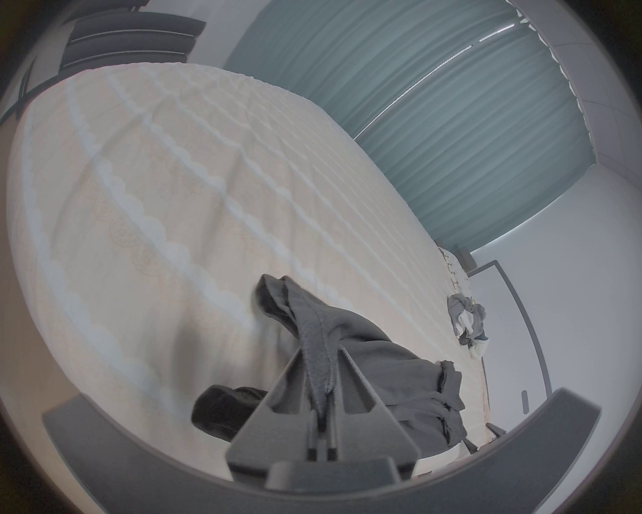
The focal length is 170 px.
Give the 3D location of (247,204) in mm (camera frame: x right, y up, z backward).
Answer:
(-78, 56, -172)

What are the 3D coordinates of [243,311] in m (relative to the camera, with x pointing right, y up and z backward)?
(-0.058, -0.041, -0.122)

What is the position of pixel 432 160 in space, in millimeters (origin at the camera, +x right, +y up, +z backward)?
(977, 846, -1236)

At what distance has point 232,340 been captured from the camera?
0.347 ft

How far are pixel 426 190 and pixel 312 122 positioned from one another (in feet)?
4.372

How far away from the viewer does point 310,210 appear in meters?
0.247

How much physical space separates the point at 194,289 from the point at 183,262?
21 mm

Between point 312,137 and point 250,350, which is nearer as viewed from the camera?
point 250,350

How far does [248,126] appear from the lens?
244mm

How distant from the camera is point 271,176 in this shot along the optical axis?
0.727 feet

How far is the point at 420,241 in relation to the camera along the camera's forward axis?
2.651 feet

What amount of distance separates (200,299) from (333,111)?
174.1 centimetres

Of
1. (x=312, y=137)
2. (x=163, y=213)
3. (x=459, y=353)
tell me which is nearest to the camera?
(x=163, y=213)

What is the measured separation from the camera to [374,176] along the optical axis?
0.783 m

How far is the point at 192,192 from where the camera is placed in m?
0.128

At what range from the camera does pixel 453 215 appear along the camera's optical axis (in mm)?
1446

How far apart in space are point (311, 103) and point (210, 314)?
1.294 meters

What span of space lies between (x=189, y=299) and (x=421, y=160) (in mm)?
1759

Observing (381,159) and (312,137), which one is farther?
(381,159)

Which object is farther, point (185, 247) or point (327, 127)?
point (327, 127)

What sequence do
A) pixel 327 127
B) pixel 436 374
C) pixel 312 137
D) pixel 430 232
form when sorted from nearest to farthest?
1. pixel 436 374
2. pixel 312 137
3. pixel 327 127
4. pixel 430 232

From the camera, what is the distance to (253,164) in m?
0.206

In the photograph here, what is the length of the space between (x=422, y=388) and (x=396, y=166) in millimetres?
1639
